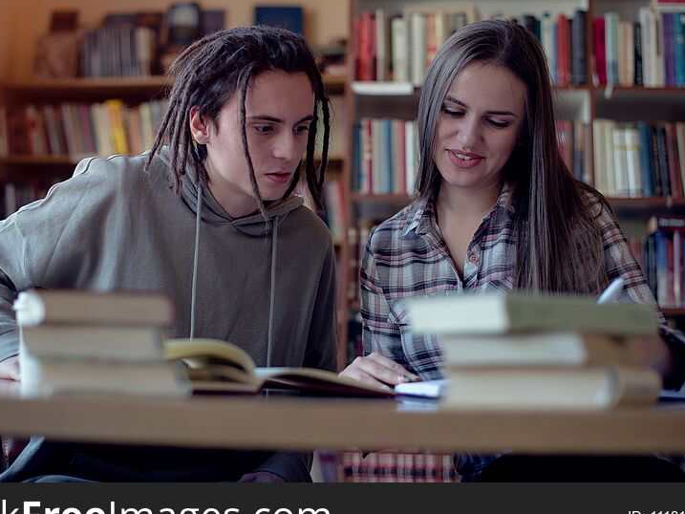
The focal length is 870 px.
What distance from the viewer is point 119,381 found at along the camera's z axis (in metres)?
0.66

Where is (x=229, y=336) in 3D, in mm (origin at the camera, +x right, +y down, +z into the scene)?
(-169, 119, 1294)

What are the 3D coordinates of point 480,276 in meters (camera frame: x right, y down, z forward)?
(0.23, 0.03, 1.44)

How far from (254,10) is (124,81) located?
61cm

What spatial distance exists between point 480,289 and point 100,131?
217cm

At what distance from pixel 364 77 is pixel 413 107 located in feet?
0.75

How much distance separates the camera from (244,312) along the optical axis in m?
1.31

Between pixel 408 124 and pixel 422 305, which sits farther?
pixel 408 124

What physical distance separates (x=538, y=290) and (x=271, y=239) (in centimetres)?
42

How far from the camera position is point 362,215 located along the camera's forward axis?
3039 mm

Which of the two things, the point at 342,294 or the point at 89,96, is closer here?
the point at 342,294

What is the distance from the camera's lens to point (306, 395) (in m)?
0.91

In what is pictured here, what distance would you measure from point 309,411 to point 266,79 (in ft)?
2.59

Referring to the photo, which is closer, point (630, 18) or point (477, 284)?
point (477, 284)

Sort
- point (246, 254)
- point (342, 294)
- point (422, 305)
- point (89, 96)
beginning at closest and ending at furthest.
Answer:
point (422, 305), point (246, 254), point (342, 294), point (89, 96)

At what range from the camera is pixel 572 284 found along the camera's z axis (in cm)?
136

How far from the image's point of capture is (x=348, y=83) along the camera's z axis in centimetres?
280

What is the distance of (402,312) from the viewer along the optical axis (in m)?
1.46

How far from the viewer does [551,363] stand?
0.63 meters

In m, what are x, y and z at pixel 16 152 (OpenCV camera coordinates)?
(-1.23, -0.39, 3.22)

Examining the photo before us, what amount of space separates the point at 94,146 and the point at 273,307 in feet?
6.89

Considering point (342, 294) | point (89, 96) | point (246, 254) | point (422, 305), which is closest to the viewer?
point (422, 305)

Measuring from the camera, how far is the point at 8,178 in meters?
3.31
